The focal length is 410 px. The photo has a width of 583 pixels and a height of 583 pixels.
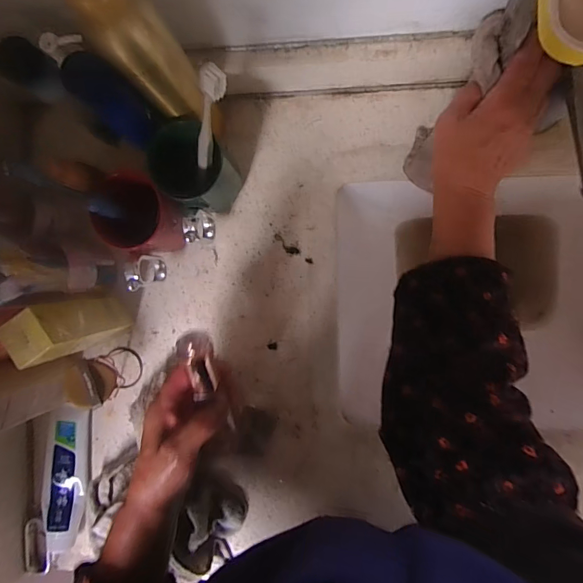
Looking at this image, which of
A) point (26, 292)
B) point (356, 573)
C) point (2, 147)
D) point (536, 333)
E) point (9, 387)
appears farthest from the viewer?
point (536, 333)

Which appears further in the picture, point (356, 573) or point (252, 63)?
point (252, 63)

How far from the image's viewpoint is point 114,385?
44.7 centimetres

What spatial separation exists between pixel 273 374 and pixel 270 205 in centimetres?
19.7

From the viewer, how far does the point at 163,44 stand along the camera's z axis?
0.304m

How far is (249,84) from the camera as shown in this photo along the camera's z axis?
1.424ft

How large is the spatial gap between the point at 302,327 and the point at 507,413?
23.2 centimetres

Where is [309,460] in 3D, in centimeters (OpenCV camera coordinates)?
(2.1, 19.7, 47.7)

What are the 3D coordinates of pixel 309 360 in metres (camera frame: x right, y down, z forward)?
(0.021, 0.081, 0.478)

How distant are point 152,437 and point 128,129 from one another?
275mm

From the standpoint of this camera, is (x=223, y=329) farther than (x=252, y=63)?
Yes

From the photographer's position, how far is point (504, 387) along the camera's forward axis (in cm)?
31.7

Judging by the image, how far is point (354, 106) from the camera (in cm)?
45.9

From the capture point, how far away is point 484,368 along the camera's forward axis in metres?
0.318

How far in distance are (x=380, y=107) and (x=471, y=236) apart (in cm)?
19.4

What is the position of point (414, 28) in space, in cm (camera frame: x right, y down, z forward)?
(11.5, -24.5, 37.9)

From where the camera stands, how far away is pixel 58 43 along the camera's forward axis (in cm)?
31.7

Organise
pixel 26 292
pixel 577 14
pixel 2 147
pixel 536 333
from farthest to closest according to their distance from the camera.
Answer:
pixel 536 333 > pixel 2 147 > pixel 26 292 > pixel 577 14

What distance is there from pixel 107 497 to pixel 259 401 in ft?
0.665

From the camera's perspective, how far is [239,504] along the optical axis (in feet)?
1.590

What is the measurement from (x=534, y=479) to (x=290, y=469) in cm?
28.8

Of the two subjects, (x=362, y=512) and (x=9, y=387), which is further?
(x=362, y=512)

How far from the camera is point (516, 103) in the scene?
0.340 metres
